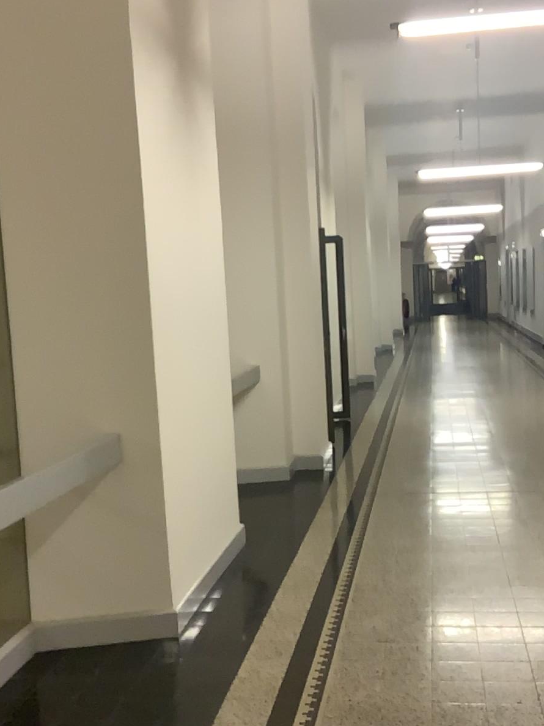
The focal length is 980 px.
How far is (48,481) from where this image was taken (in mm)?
3669

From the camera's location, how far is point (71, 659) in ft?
13.8

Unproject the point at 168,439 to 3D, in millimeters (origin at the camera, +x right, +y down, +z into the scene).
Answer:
(-498, 369, 4720)

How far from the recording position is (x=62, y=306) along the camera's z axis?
438 cm

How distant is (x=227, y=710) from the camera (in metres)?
3.67

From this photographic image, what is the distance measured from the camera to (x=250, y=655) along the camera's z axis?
13.7 feet

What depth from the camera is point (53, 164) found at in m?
4.33

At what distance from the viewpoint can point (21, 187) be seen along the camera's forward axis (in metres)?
4.32

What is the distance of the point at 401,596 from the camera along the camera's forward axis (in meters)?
4.81

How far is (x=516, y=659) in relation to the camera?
3957 mm
